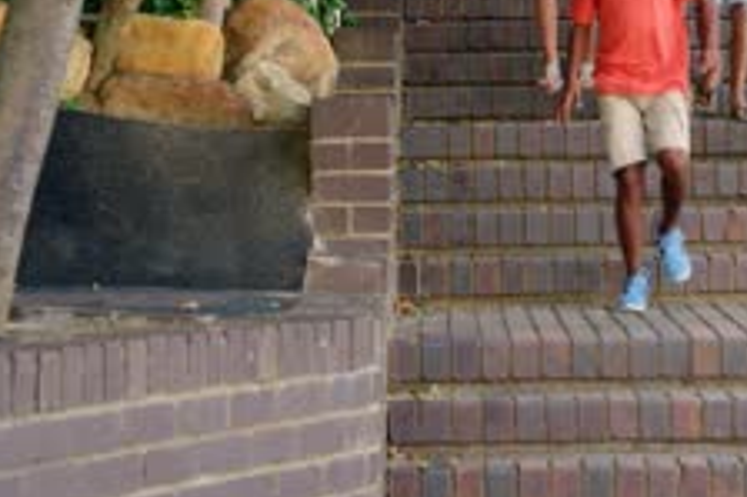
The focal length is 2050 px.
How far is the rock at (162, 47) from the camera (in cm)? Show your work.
Opposite edges: (117, 42), (224, 52)
True size ~ 36.9 cm
Size in the image = sqrt((224 - 117)**2 + (52 - 42)**2) = 107 px
Depth = focal length * true size / size in the image = 2050 * 36.9 / 107 = 707.0 cm
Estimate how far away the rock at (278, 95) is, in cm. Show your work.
Opposite edges: (236, 91), (310, 91)
True size ~ 24.7 cm
Size in the image = 310 - 236 = 74 px
Depth = focal length * true size / size in the image = 2050 * 24.7 / 74 = 684.3 cm
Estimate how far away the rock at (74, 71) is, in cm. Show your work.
Opposite edges: (83, 33), (71, 100)
True size ~ 22.6 cm
Size in the image = sqrt((83 - 71)**2 + (100 - 33)**2) = 68 px
Depth = focal length * true size / size in the image = 2050 * 22.6 / 68 = 681.3 cm
